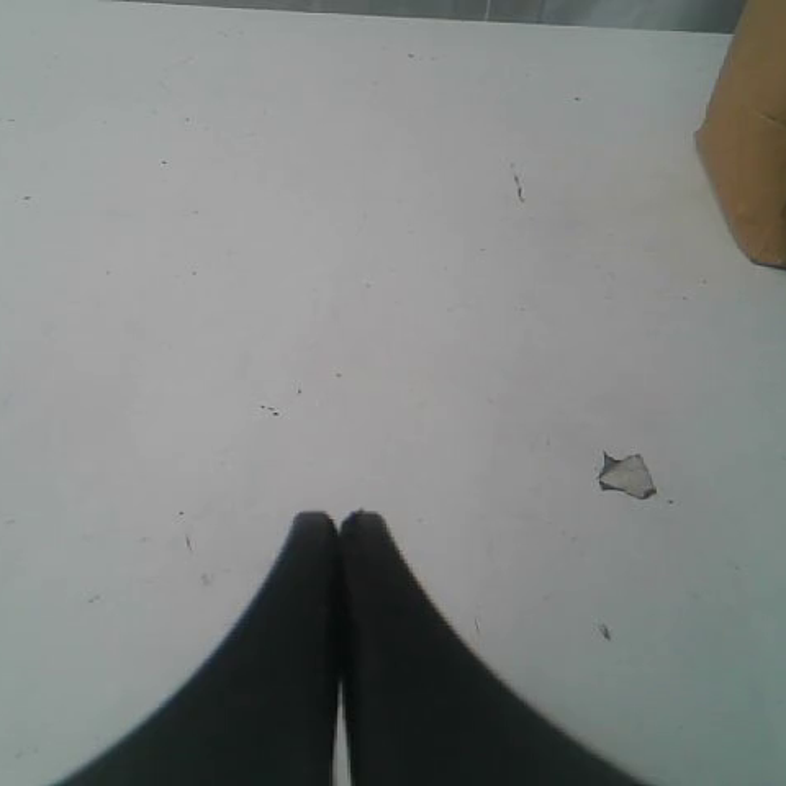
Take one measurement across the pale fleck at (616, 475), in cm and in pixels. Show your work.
True span ≈ 1.9 cm
Edge pixels: (598, 474), (650, 477)
Span in pixels = √((650 - 598)² + (477 - 474)²) = 52 px
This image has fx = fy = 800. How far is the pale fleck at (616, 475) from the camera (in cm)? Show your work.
Distance = focal length · true span / span in pixels = 800 · 1.9 / 52 = 29.2 cm
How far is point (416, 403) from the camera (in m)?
0.33
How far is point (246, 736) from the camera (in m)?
0.07
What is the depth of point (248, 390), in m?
0.33
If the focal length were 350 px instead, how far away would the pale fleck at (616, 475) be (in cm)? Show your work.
Distance = focal length · true span / span in pixels = 350 · 1.9 / 52 = 12.8 cm
